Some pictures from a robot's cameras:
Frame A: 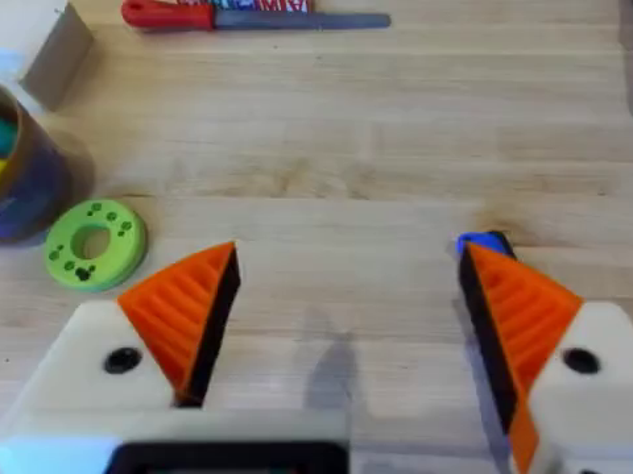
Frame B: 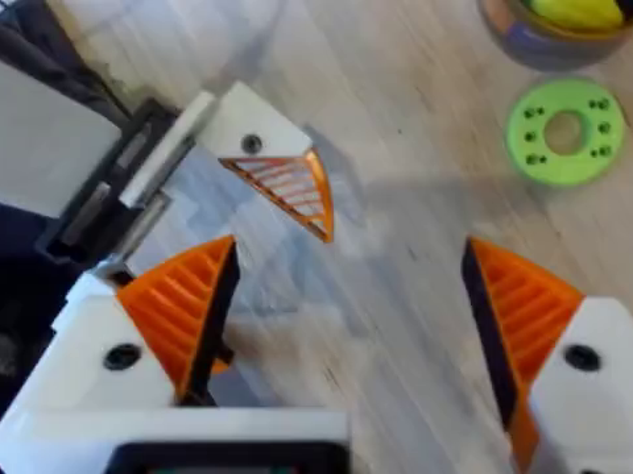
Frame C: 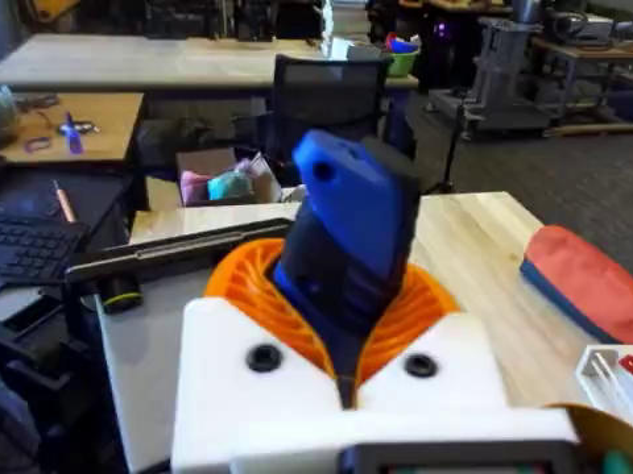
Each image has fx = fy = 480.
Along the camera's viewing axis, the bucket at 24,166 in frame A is 421 mm out.
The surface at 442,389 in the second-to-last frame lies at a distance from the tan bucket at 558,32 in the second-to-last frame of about 312 mm.
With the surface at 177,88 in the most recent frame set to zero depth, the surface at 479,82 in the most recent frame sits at 2073 mm.
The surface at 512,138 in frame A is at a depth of 482 mm.
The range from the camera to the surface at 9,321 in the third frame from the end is 457 mm.
